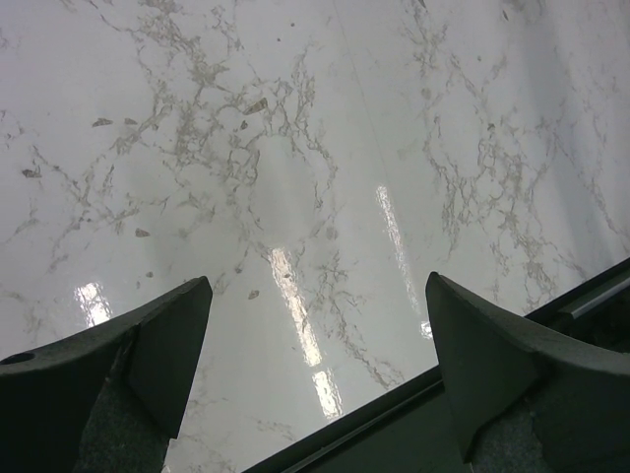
**Depth of pixel (559, 88) from the viewer? Report lengths in millimetres. Leave out the unit.**
508

**Tell me the distance between pixel (445, 436) and pixel (592, 165). Report lengths in millimetres. Leave out the unit.**
410

**the depth at pixel (30, 53)? Report lengths in millimetres. Leave out the unit.**
285

**How far does the camera sit from pixel (102, 181)? Report lengths in millimetres. Leave out the unit.**
298

